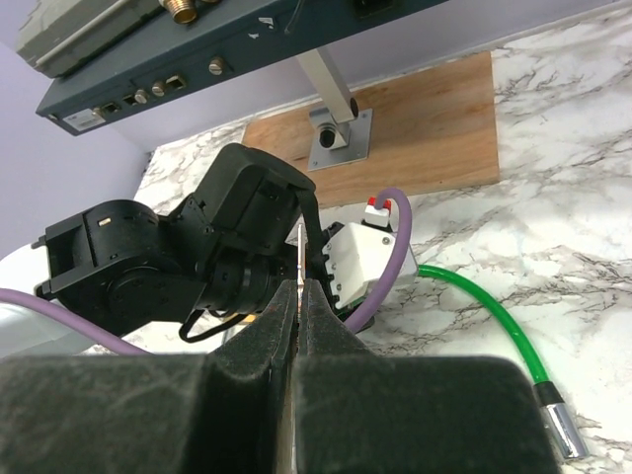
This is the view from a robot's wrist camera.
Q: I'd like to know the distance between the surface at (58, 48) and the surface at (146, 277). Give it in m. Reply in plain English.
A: distance from the surface at (58, 48) to the surface at (146, 277) is roughly 0.286 meters
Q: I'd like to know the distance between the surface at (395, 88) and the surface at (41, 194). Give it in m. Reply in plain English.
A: distance from the surface at (395, 88) to the surface at (41, 194) is roughly 0.695 meters
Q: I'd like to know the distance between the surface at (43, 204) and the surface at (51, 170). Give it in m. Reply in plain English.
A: distance from the surface at (43, 204) to the surface at (51, 170) is roughly 0.074 meters
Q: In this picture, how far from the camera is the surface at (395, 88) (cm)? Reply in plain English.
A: From where the picture was taken, the surface at (395, 88) is about 60.3 centimeters away.
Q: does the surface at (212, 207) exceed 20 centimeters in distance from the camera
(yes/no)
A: yes
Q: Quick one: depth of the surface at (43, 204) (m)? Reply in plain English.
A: The estimated depth of the surface at (43, 204) from the camera is 0.754 meters.
